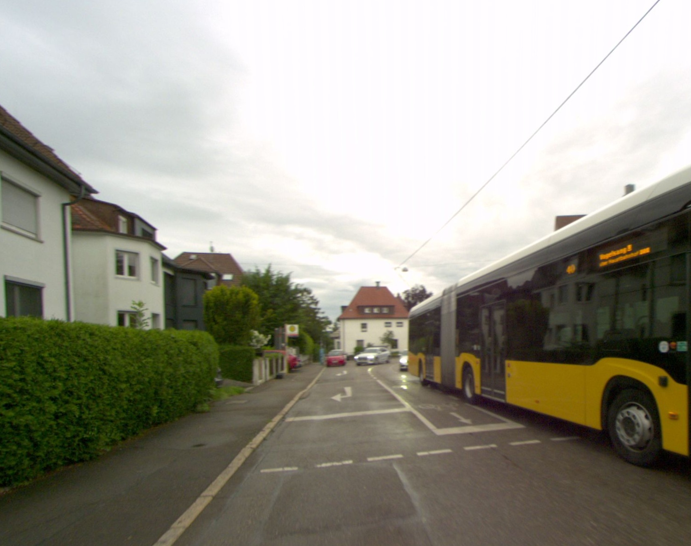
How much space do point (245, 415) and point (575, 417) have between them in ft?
28.2

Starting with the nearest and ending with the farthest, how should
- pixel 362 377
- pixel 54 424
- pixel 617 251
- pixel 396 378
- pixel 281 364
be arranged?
pixel 617 251 < pixel 54 424 < pixel 396 378 < pixel 362 377 < pixel 281 364

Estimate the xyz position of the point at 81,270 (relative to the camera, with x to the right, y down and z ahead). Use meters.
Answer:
(-11.99, 0.23, 23.95)

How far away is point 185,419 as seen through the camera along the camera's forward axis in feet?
36.4

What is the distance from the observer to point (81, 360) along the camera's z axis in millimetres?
6656

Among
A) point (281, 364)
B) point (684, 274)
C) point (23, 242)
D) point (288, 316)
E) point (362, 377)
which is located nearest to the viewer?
point (684, 274)

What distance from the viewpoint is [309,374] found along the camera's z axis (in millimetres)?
29356

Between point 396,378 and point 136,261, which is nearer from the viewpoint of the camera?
point 396,378

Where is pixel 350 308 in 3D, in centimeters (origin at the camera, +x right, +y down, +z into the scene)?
(141, 618, 7268)

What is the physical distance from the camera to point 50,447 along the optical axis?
6009 mm

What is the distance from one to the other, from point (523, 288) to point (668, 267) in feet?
10.4

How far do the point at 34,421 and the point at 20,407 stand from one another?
0.27m

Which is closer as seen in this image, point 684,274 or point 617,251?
point 684,274

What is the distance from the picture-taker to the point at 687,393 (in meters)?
3.34

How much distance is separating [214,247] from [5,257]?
36451mm

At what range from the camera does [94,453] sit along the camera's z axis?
22.7ft

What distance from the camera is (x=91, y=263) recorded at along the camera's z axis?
947 inches

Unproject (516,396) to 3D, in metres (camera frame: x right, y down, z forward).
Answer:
(3.11, 2.22, 7.01)

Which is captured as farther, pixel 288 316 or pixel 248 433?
pixel 288 316

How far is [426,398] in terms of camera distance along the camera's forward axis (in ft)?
41.9

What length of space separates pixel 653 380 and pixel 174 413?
9.45 m

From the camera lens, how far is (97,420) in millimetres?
6912

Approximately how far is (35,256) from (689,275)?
17422mm
